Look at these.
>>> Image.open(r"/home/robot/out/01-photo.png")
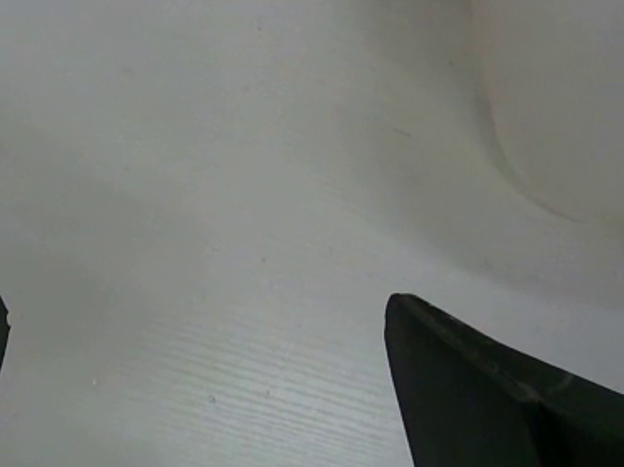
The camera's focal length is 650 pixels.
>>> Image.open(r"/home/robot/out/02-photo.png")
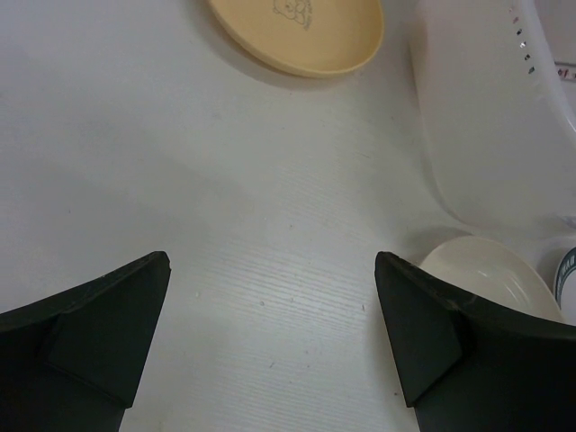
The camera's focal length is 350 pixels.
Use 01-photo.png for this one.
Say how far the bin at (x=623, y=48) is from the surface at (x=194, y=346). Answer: roughly 22.5cm
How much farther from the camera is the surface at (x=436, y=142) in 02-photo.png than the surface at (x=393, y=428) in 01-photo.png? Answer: 5.9cm
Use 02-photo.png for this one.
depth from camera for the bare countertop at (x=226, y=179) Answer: roughly 28.6cm
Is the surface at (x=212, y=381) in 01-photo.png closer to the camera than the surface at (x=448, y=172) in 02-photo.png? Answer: yes
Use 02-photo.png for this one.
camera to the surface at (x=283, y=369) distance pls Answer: roughly 25.8cm
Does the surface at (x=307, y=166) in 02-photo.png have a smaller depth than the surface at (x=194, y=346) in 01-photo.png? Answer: no
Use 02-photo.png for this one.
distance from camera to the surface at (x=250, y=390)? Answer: roughly 24.6cm
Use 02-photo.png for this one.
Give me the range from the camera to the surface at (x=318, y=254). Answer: roughly 29.6cm
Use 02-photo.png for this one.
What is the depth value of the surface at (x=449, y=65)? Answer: roughly 32.7cm
